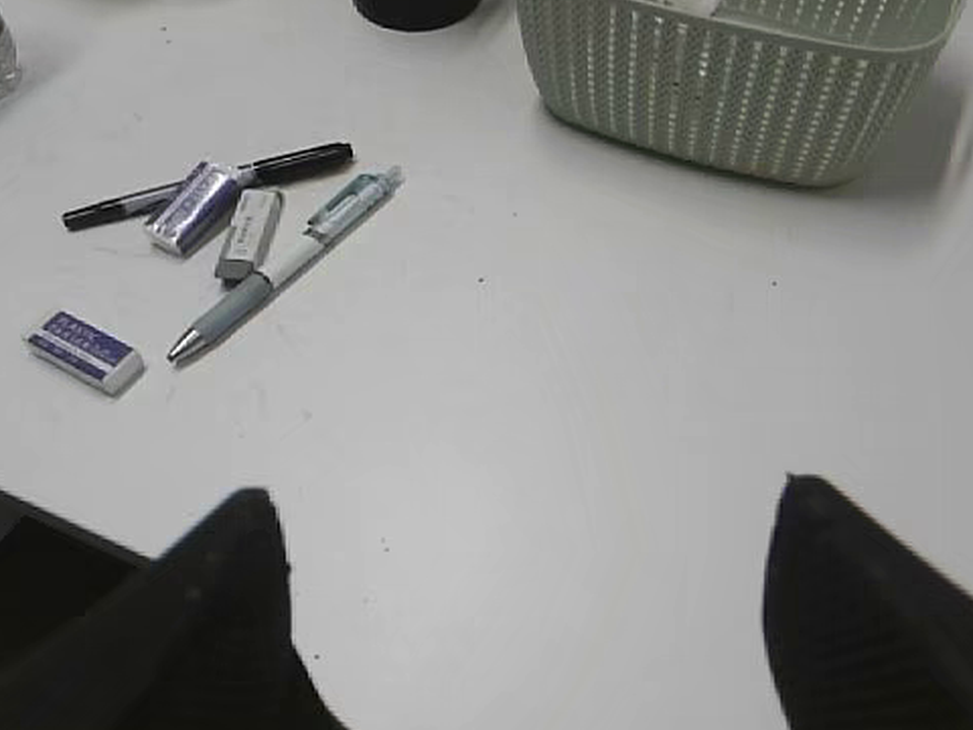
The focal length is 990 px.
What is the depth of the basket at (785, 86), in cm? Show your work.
Real size ≈ 18.8 cm
Edge pixels: (526, 44), (943, 44)
Size in the image = 943 - 526 = 417 px
Distance from the camera = focal length * real size / size in the image = 990 * 18.8 / 417 = 44.6 cm
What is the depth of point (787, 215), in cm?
47.5
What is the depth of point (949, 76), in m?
0.542
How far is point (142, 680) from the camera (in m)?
0.079
